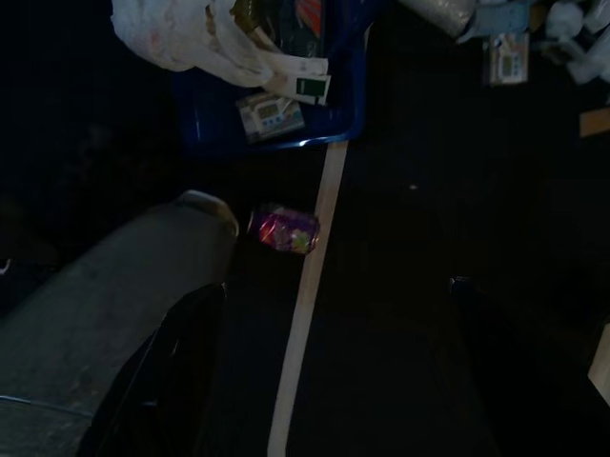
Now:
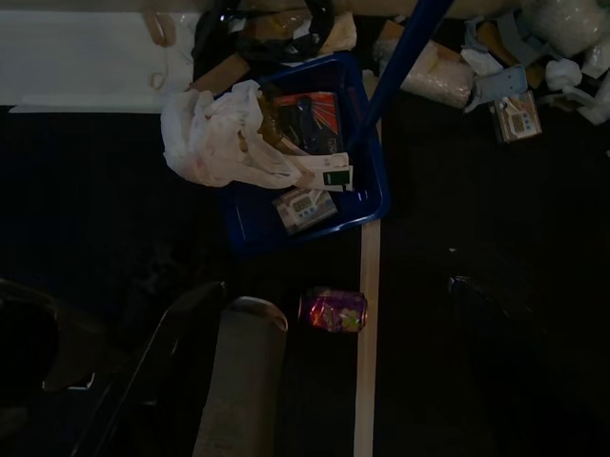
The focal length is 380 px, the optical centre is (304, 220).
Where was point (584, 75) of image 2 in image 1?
[584, 27]
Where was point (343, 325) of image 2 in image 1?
[292, 245]
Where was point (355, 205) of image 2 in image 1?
[325, 122]
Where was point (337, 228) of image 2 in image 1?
[302, 144]
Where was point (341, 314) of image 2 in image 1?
[292, 234]
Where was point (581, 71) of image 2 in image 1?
[583, 21]
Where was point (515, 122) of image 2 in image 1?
[504, 64]
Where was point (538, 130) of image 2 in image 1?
[524, 78]
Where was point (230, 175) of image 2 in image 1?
[190, 59]
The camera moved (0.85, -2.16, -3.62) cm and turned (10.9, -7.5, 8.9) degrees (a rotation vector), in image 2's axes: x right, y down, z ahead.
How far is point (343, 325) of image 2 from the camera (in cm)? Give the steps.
Match in image 1: (292, 245)
Lens distortion: small
With the camera's turn undone = (292, 245) rotated by (-10.9, 7.5, -8.9) degrees = (352, 317)
Shift in x = 352 − 343 = 9 px, too small to triangulate
Depth by eye ≈ 58.6 cm
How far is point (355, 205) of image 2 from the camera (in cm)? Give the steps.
Match in image 1: (325, 122)
Lens distortion: small
With the camera's turn undone = (325, 122) rotated by (-10.9, 7.5, -8.9) degrees = (364, 190)
Shift in y = 190 − 205 = -15 px
Pixels from centre = 190 − 220 = -30 px
Depth = (focal length × move down − pixels from centre × move ahead) / shift = (380 × (-2.16) − (-30) × (-3.62)) / (-15) = (-820.8 − 108.6) / (-15) = -929.4 / (-15) = 62.0 cm
